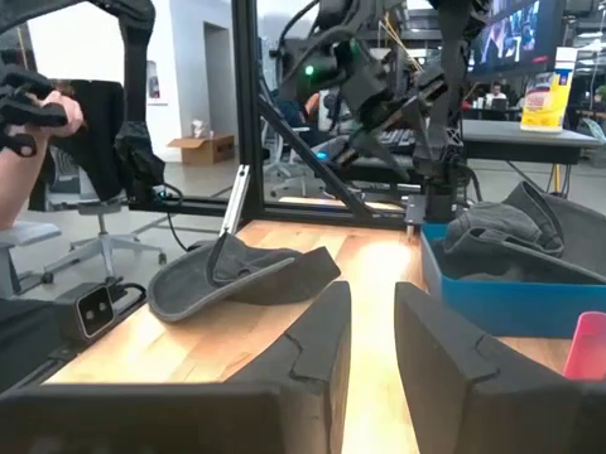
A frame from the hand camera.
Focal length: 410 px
Q: How far is the surface at column 596, row 252 from me, looking through this camera?
(A) 44 centimeters (B) 82 centimeters
A: A
Q: What's the straight distance from the surface at column 362, row 274 over to the surface at column 289, row 202?
(A) 33 centimeters (B) 16 centimeters
A: A
Q: i need the depth for the surface at column 445, row 290
(A) 75 centimeters (B) 41 centimeters
A: B
Q: How much depth separates the surface at column 544, row 49 from the surface at column 38, row 281?
(A) 244 centimeters (B) 162 centimeters (C) 71 centimeters (D) 107 centimeters
A: B
Q: How far from the camera would you say the surface at column 289, row 202 is?
(A) 298 centimeters (B) 160 centimeters (C) 86 centimeters (D) 47 centimeters
A: C
Q: From the surface at column 544, row 49, how far is the surface at column 38, row 281?
(A) 272 centimeters (B) 145 centimeters (C) 510 centimeters (D) 956 centimeters
A: A
